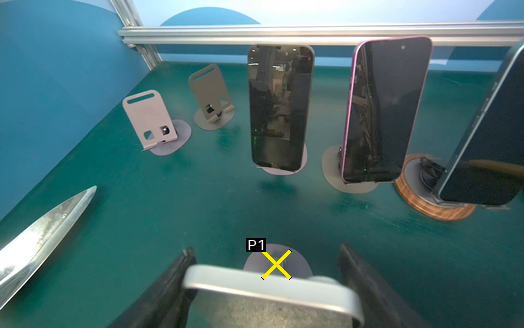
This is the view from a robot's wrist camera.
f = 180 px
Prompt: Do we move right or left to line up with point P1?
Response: Right

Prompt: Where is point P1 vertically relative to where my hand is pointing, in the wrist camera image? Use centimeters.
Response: Down: 10.8 cm

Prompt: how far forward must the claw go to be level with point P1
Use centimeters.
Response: About 6.6 cm

